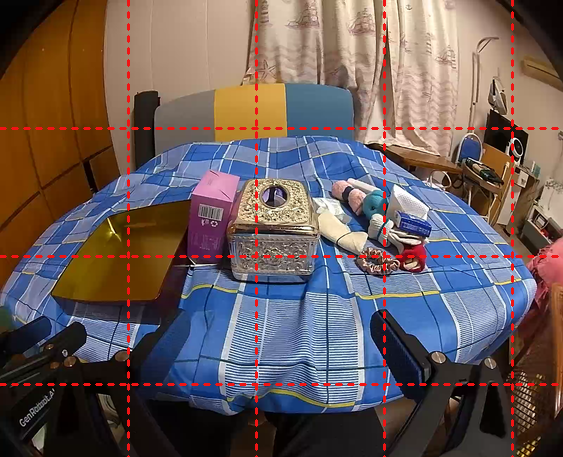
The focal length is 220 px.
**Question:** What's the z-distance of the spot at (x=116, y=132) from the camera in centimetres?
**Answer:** 108.7 cm

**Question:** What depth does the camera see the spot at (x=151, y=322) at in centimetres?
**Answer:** 24.9 cm

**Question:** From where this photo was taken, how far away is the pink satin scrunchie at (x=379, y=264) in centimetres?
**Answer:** 34.2 cm

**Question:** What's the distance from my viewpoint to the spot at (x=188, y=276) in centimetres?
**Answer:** 34.1 cm

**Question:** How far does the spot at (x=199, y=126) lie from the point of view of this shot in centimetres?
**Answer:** 96.9 cm

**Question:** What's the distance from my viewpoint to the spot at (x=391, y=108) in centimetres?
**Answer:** 102.8 cm

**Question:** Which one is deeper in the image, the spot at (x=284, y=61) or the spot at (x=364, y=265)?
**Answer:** the spot at (x=284, y=61)

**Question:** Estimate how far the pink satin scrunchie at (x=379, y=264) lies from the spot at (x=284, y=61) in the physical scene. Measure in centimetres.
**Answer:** 125.2 cm

